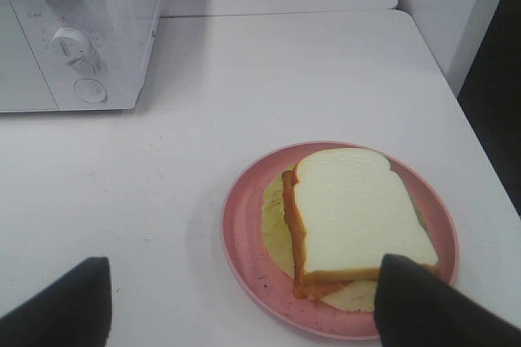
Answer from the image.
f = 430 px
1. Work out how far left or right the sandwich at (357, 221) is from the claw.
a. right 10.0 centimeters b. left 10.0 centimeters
a
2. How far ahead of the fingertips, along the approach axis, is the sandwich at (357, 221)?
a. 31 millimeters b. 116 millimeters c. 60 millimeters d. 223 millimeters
d
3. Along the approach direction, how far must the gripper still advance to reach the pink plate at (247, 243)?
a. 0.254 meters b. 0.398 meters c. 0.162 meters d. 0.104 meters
a
